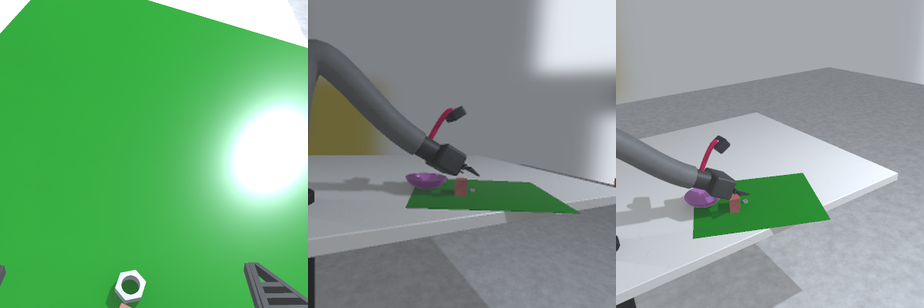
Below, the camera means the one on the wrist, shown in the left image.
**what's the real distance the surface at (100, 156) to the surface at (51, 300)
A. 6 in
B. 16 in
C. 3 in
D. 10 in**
C

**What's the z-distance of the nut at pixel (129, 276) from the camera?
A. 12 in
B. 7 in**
B

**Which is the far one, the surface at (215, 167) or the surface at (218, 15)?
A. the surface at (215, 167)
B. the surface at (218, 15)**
B

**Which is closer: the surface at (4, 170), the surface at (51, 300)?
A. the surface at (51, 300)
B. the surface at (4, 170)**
A

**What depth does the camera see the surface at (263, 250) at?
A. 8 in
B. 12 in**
A

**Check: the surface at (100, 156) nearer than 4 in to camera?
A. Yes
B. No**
B

